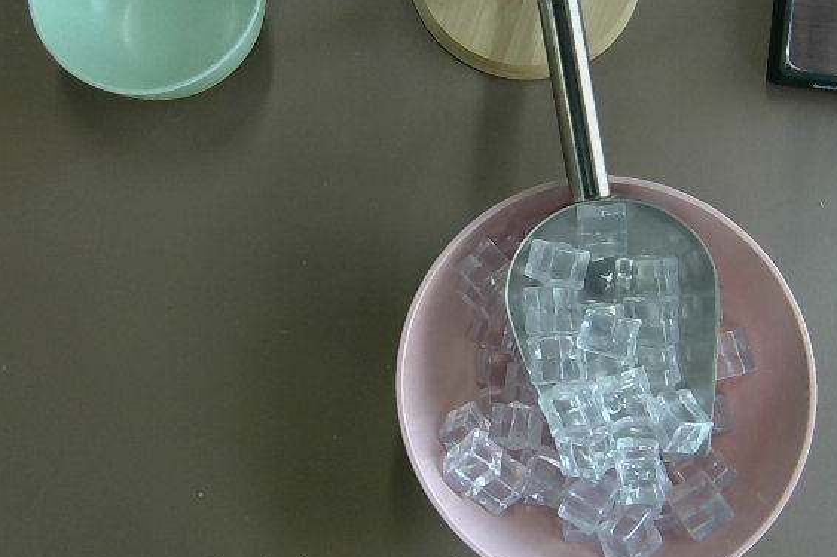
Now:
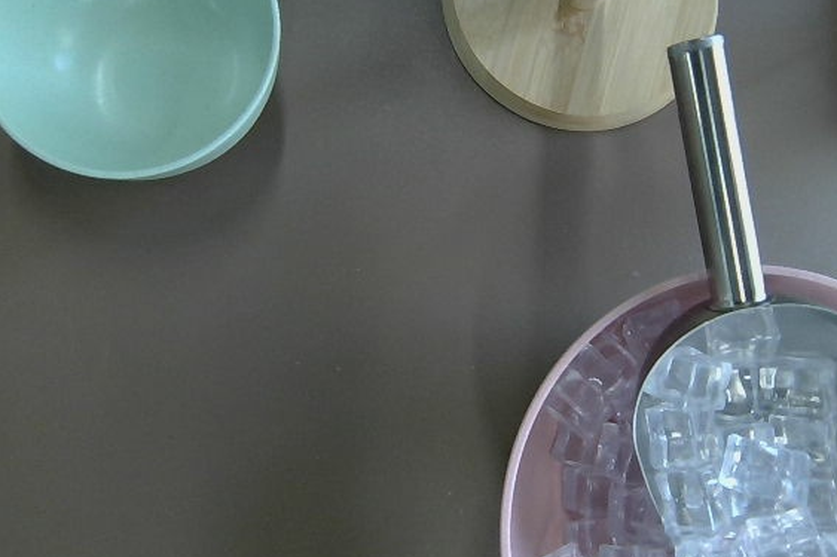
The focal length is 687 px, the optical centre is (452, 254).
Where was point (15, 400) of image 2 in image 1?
[51, 272]
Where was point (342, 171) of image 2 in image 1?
[317, 104]
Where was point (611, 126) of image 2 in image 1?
[543, 76]
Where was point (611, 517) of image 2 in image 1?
[508, 385]
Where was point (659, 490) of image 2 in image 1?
[530, 352]
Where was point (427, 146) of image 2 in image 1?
[388, 86]
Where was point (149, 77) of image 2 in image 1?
[166, 22]
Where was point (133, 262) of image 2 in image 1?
[147, 169]
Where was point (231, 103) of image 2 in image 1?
[229, 44]
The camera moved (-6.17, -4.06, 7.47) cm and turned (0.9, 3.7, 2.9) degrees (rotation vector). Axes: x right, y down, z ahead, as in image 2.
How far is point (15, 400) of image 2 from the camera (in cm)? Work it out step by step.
Match in image 1: (51, 272)
Lens distortion: small
With the camera's turn undone = (51, 272) rotated by (-0.9, -3.7, -2.9) degrees = (-9, 306)
Parallax in y = 306 - 400 = -94 px
Pixels from centre = 306 - 254 = 52 px
Depth = (focal length × move down - pixels from centre × move ahead) / parallax = (687 × (-4.06) - 52 × 7.47) / (-94) = (-2789.22 - 388.44) / (-94) = -3177.66 / (-94) = 33.8 cm
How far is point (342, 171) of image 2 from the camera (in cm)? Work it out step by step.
Match in image 1: (317, 104)
Lens distortion: small
With the camera's turn undone = (317, 104) rotated by (-0.9, -3.7, -2.9) degrees = (264, 121)
Parallax in x = 264 - 342 = -78 px
Pixels from centre = 264 - 452 = -188 px
Depth = (focal length × move right - pixels from centre × move ahead) / parallax = (687 × (-6.17) - (-188) × 7.47) / (-78) = (-4238.79 - (-1404.36)) / (-78) = -2834.43 / (-78) = 36.3 cm
